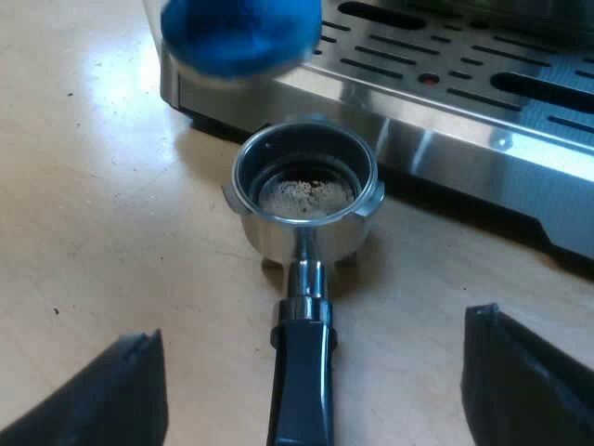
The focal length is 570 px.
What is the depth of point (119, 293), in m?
0.271
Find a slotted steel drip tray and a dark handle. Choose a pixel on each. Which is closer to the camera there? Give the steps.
Slotted steel drip tray: pixel (471, 101), depth: about 27.4 cm
Dark handle: pixel (303, 343), depth: about 20.7 cm
Depths: 20.7 < 27.4
Answer: dark handle
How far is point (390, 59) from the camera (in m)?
0.305
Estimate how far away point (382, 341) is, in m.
0.247
